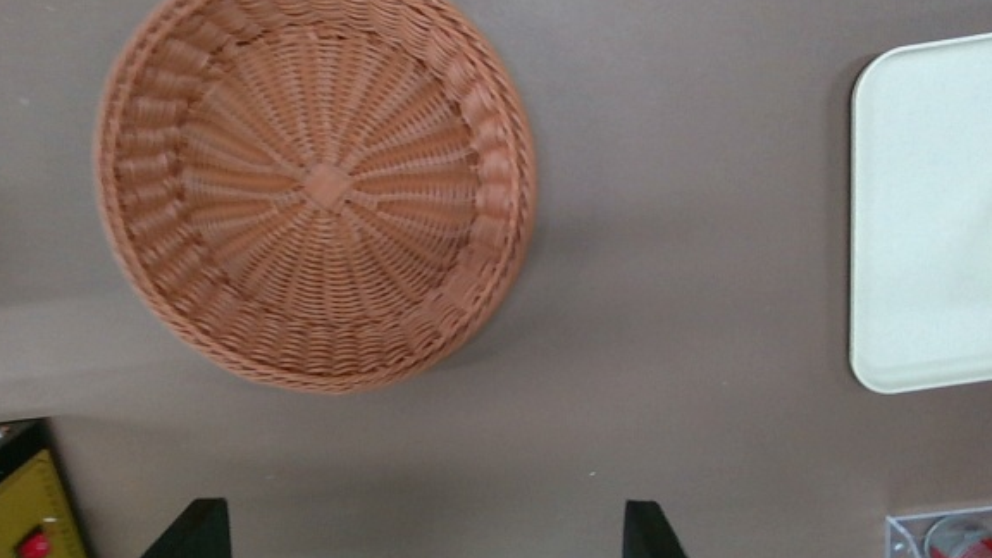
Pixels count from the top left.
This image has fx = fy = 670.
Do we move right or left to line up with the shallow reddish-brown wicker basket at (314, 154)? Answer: left
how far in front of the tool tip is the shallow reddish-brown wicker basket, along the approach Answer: about 34.2cm
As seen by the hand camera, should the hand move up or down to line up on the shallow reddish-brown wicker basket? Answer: up
